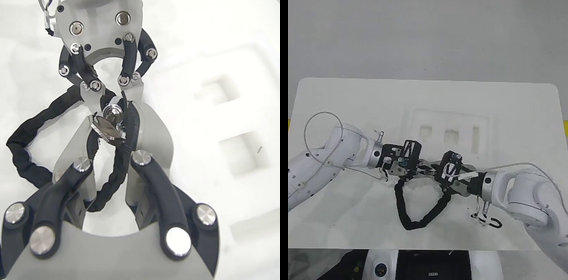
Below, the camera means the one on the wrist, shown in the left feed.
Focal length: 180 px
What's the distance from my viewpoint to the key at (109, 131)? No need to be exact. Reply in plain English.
The photo places the key at (109, 131) at a depth of 12 cm.
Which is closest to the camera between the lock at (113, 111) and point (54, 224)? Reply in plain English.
The nearer to the camera, of the lock at (113, 111) and point (54, 224), is point (54, 224).
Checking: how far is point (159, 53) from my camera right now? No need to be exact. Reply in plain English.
Seen from the camera, point (159, 53) lies at a depth of 30 cm.
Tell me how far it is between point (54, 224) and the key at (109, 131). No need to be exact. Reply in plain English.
The straight-line distance between point (54, 224) and the key at (109, 131) is 7 cm.
